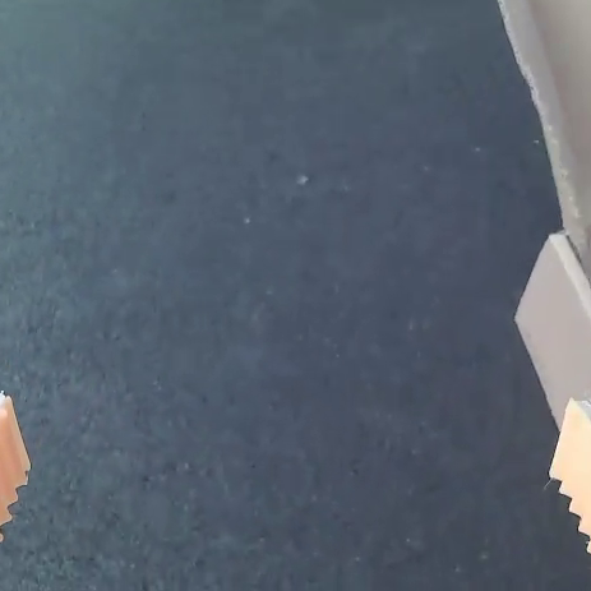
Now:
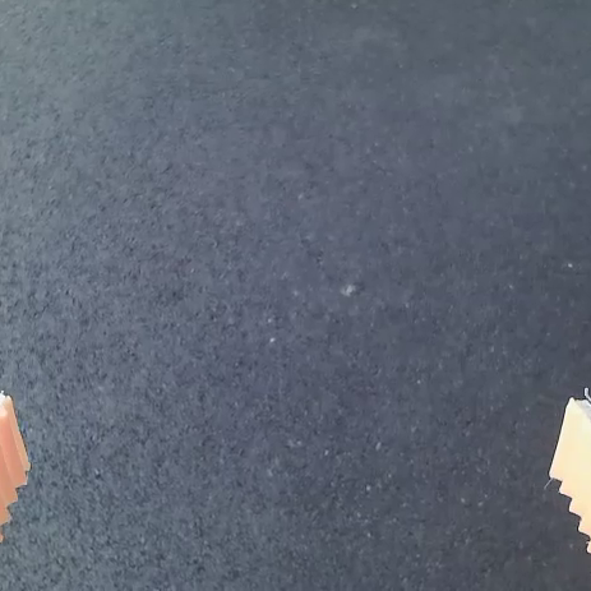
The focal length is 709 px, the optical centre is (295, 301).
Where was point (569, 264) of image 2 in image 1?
[480, 147]
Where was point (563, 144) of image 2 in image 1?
[470, 62]
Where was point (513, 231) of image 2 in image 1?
[432, 127]
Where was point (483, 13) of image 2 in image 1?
out of view
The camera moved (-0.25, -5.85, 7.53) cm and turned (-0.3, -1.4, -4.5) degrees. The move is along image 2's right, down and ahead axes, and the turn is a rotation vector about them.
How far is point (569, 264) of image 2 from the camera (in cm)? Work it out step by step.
Same point in image 1: (480, 147)
Lens distortion: too large to triangulate
Estimated depth ≈ 27.2 cm
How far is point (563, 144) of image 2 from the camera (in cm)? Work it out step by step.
Same point in image 1: (470, 62)
Lens distortion: too large to triangulate
Estimated depth ≈ 29.4 cm
